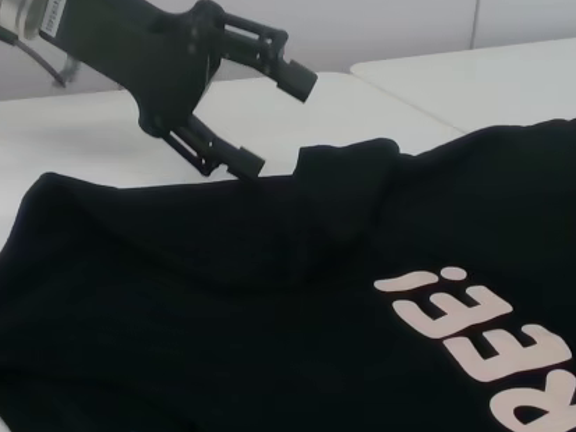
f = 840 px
Guess how far the point at (289, 368) is from the lens. [mm]
It's roughly 383 mm from the lens.
Quick one: depth of the point at (62, 406) in mm?
Approximately 352 mm.
Now determine: the point at (110, 120) or the point at (329, 372), which is farther from the camera?
I think the point at (110, 120).
how about the point at (278, 305), is it farther than 700 mm from the camera
no
Which is closer to the camera if you compare the point at (566, 222) and the point at (283, 371)?
Should be the point at (283, 371).
